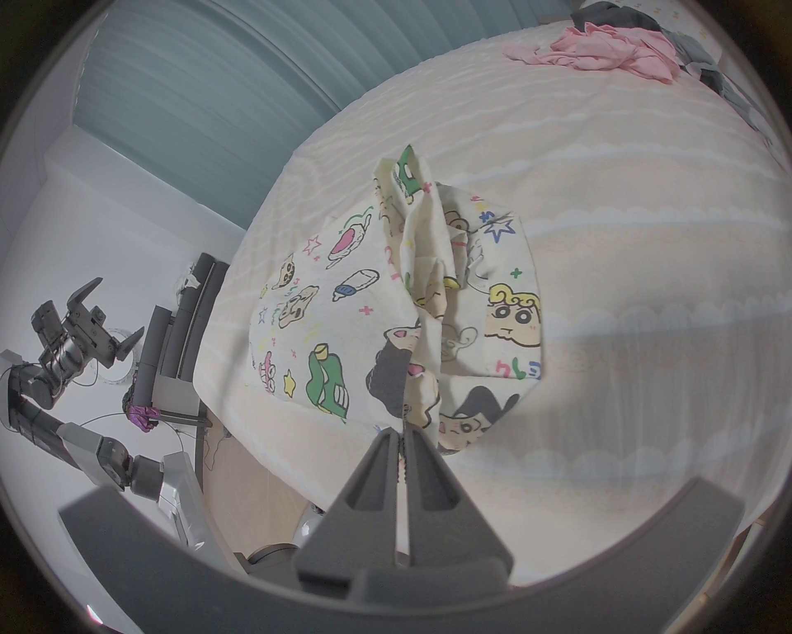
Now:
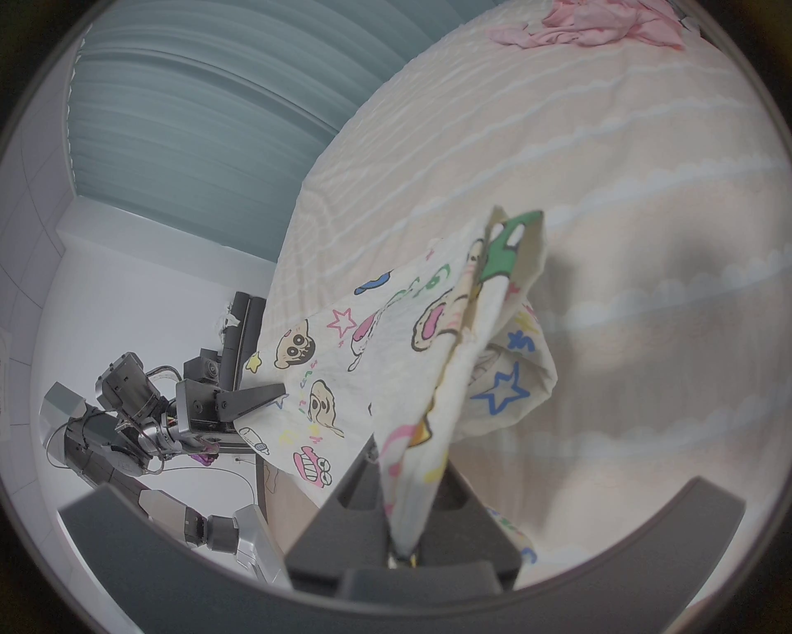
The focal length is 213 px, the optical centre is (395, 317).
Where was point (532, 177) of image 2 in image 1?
[503, 144]
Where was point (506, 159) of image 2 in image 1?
[485, 132]
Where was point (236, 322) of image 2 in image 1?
[196, 284]
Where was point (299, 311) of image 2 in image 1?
[269, 256]
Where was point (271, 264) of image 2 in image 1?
[241, 229]
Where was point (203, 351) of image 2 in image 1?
[158, 308]
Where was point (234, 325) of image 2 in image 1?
[193, 286]
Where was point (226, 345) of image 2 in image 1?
[182, 306]
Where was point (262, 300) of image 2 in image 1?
[225, 264]
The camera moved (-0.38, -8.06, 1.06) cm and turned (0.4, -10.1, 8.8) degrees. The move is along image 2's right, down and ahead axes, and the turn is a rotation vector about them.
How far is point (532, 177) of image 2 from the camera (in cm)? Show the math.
In image 1: (503, 144)
Lens distortion: too large to triangulate
Depth ≈ 14.4 cm
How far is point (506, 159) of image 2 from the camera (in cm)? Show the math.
In image 1: (485, 132)
Lens distortion: too large to triangulate
Depth ≈ 16.5 cm
